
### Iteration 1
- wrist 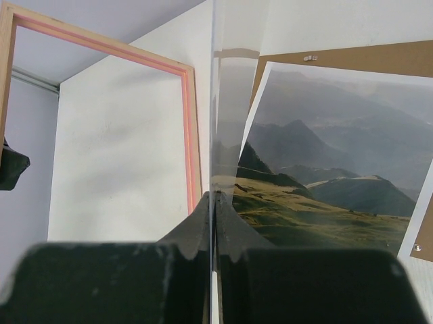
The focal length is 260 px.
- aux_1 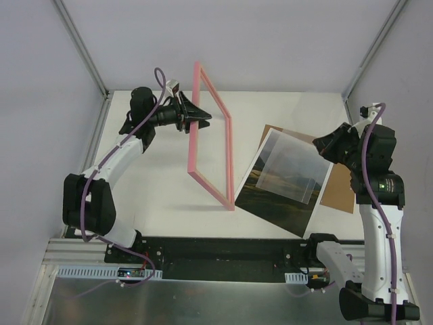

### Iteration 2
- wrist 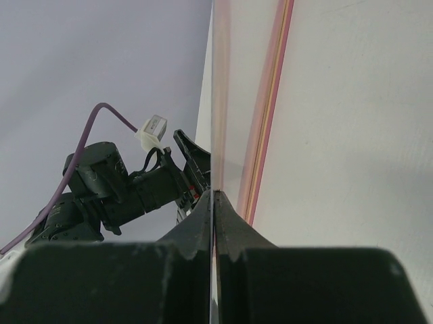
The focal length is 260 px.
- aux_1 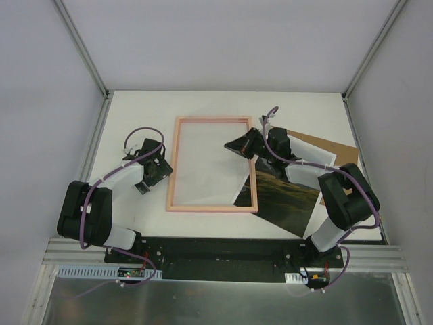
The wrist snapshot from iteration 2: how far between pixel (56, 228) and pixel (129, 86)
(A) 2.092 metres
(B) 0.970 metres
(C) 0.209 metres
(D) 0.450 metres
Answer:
(D) 0.450 metres
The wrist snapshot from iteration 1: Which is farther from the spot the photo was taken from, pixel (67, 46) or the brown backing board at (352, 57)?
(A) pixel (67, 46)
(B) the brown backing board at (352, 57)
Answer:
(A) pixel (67, 46)
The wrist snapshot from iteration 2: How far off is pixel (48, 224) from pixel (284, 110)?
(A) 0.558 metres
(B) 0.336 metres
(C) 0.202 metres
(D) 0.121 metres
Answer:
(B) 0.336 metres
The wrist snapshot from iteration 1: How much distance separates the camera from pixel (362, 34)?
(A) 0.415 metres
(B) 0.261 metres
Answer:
(A) 0.415 metres
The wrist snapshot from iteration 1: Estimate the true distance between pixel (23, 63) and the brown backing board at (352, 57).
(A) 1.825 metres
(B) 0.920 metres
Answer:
(B) 0.920 metres
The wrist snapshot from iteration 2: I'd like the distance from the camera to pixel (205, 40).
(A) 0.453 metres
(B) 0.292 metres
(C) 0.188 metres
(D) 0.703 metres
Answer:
(D) 0.703 metres
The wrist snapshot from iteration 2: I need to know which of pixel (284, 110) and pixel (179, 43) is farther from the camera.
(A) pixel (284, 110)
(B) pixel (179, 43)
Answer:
(B) pixel (179, 43)
